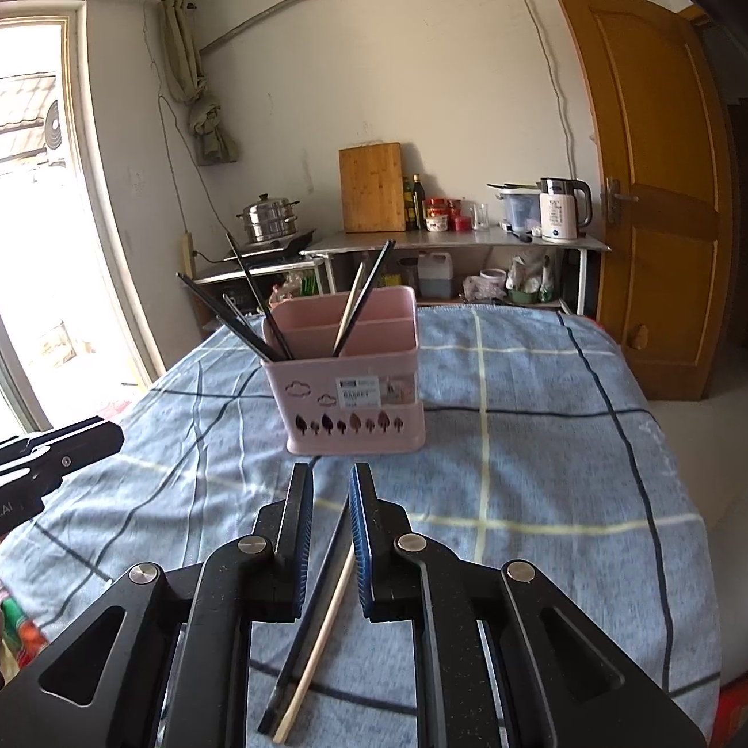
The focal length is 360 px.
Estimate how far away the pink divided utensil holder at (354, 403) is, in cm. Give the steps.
True size ≈ 13.8 cm
Edges: (268, 378), (417, 368)
Apparent size = √((417 - 268)² + (378 - 368)²) = 149 px
Distance from the camera = focal length · true size / apparent size = 360 · 13.8 / 149 = 33.3 cm
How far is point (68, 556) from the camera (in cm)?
27.6
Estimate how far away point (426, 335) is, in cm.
55.7
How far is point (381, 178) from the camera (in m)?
1.424
